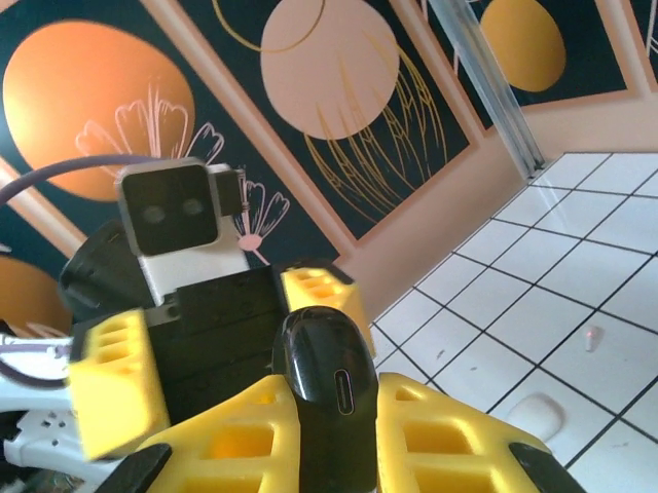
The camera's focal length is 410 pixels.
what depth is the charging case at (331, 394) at Roughly 8.0 cm from the viewpoint.
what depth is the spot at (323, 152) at Roughly 74.2 cm from the viewpoint.
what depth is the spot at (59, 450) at Roughly 39.6 cm from the viewpoint.
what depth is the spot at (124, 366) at Roughly 13.3 cm from the viewpoint.
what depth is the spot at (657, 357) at Roughly 39.9 cm from the viewpoint.
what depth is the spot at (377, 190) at Roughly 78.8 cm from the viewpoint.
